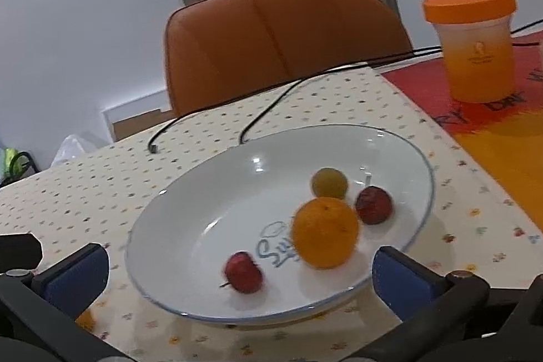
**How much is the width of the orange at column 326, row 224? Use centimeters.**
around 3.9 centimeters

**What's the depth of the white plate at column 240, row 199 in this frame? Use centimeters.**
around 33.6 centimeters

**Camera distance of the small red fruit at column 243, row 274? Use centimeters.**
around 23.6 centimeters

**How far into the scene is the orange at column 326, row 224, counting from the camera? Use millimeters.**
around 233 millimeters

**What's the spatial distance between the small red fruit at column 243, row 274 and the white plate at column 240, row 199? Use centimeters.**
around 10.6 centimeters

